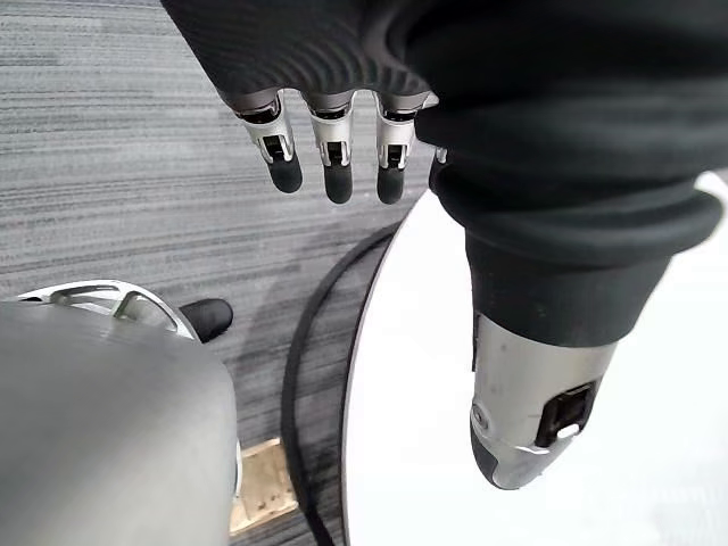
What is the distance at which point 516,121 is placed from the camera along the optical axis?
4.9 cm

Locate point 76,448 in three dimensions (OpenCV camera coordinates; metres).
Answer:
(-0.124, 0.069, 0.143)

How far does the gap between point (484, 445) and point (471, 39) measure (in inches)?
3.61

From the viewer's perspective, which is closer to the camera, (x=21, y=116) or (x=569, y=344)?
(x=569, y=344)

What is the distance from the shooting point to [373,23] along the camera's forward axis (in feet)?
0.200

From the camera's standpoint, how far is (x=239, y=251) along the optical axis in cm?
59.6

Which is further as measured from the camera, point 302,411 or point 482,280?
point 302,411

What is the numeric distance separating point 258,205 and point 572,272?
62.5cm

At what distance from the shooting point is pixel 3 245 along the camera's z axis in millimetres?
489

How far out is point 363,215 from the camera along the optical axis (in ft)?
2.261

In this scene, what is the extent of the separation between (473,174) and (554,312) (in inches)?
1.20

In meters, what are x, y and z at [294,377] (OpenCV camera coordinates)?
(-0.137, 0.161, 0.591)

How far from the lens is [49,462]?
0.435 feet

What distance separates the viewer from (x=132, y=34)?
60.4 centimetres

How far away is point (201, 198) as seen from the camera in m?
0.590

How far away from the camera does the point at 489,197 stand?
0.199ft

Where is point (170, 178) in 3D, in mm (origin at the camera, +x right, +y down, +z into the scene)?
(-342, -177, 579)

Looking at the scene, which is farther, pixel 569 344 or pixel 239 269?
pixel 239 269

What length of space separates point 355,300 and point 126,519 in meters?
0.521

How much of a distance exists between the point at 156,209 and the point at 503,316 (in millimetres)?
635

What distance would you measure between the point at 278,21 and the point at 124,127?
0.672 meters
